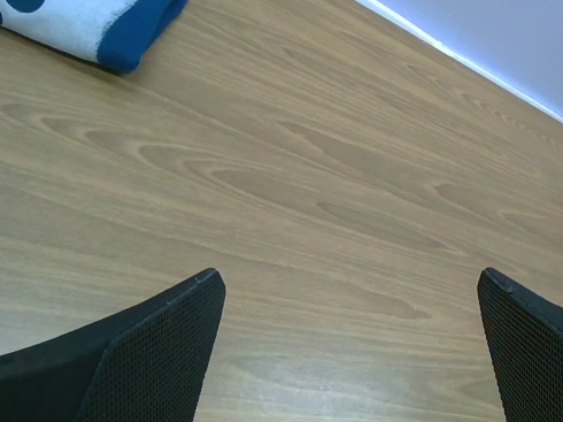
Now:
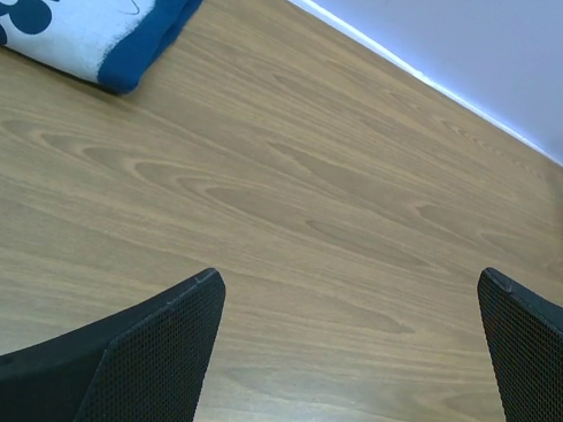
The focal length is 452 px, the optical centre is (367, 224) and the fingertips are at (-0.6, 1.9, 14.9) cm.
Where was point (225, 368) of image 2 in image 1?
[234, 356]
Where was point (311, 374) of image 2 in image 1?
[323, 361]
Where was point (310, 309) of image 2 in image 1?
[322, 295]
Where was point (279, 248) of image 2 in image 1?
[290, 233]
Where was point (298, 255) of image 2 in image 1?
[309, 239]
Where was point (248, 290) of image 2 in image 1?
[257, 276]
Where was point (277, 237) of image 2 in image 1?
[287, 221]
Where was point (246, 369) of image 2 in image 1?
[255, 358]
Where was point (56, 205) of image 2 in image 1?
[59, 192]
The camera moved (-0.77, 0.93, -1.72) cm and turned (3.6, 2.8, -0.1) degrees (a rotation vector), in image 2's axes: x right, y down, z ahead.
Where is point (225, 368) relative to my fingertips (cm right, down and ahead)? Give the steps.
In image 1: (234, 356)
Lens distortion: small
With the camera's turn undone = (234, 356) rotated by (-3.6, -2.8, 0.1) degrees = (206, 390)
Disparity in y = 390 − 368 = 22 px
Pixels from centre = 390 − 224 = 166 px
Depth = (focal length × move down − pixels from centre × move ahead) / disparity = (452 × 0.93 − 166 × (-1.72)) / 22 = (420.36 − (-285.52)) / 22 = 705.88 / 22 = 32.1 cm
Right of the camera = (x − centre x) × depth / focal length = (225 − 367) × 32.1 / 452 = -10.1 cm
Down from the camera = (y − centre y) × depth / focal length = (368 − 224) × 32.1 / 452 = 10.2 cm
From the fingertips = (right, down, depth) − fingertips = (-10.1, 10.2, 32.1) − (-0.6, 1.9, 14.9) = (-9.5, 8.3, 17.2) cm
If I closed now, would that point be between the fingertips? no
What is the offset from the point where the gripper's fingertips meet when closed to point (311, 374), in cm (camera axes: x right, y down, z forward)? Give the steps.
In image 1: (323, 361)
Lens distortion: small
With the camera's turn undone = (323, 361) rotated by (-3.6, -2.8, 0.1) degrees = (299, 394)
Disparity in y = 394 − 374 = 20 px
Pixels from centre = 394 − 224 = 170 px
Depth = (focal length × move down − pixels from centre × move ahead) / disparity = (452 × 0.93 − 170 × (-1.72)) / 20 = (420.36 − (-292.4)) / 20 = 712.76 / 20 = 35.6 cm
Right of the camera = (x − centre x) × depth / focal length = (311 − 367) × 35.6 / 452 = -4.4 cm
Down from the camera = (y − centre y) × depth / focal length = (374 − 224) × 35.6 / 452 = 11.8 cm
From the fingertips = (right, down, depth) − fingertips = (-4.4, 11.8, 35.6) − (-0.6, 1.9, 14.9) = (-3.8, 9.9, 20.7) cm
If I closed now, would that point be between the fingertips? no
